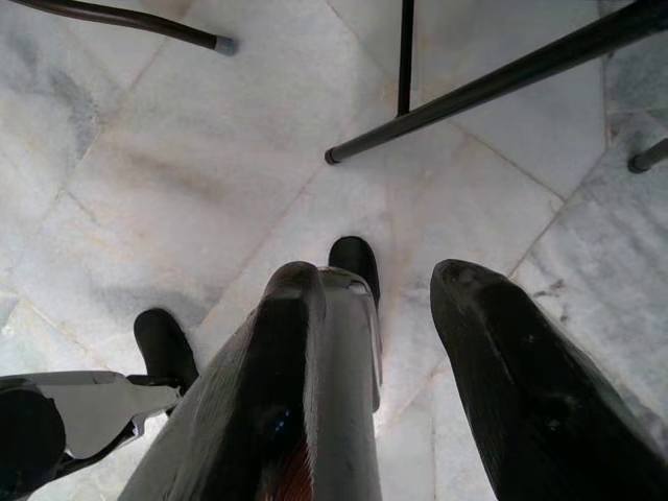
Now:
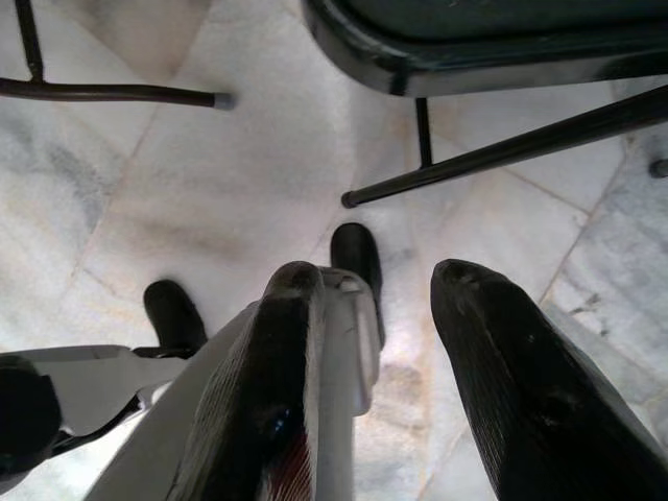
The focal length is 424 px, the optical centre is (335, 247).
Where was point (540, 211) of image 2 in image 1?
[517, 191]
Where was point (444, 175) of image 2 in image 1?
[416, 122]
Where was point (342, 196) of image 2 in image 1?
[326, 152]
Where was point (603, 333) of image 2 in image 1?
[563, 319]
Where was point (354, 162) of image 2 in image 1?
[343, 121]
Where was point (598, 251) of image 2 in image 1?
[569, 237]
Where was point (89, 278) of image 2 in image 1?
[72, 202]
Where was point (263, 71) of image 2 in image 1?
[267, 22]
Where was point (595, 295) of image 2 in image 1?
[560, 281]
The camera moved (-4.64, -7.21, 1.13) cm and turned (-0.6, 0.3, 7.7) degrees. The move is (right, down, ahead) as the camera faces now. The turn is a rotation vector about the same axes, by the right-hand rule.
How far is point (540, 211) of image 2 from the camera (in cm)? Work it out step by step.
Match in image 1: (517, 191)
Lens distortion: small
Without the rotation = (517, 191) rotated by (0.6, -0.3, -7.7) degrees = (505, 163)
Parallax in y = 163 - 211 = -48 px
Pixels from centre = 163 - 247 = -84 px
Depth = (focal length · move down - pixels from centre · move ahead) / parallax = (424 · (-7.21) - (-84) · 1.13) / (-48) = (-3057.04 - (-94.92)) / (-48) = -2962.12 / (-48) = 61.7 cm
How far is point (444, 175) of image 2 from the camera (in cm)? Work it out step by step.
Match in image 1: (416, 122)
Lens distortion: small
Without the rotation = (416, 122) rotated by (0.6, -0.3, -7.7) degrees = (396, 108)
Parallax in y = 108 - 175 = -67 px
Pixels from centre = 108 - 247 = -139 px
Depth = (focal length · move down - pixels from centre · move ahead) / parallax = (424 · (-7.21) - (-139) · 1.13) / (-67) = (-3057.04 - (-157.07)) / (-67) = -2899.97 / (-67) = 43.3 cm
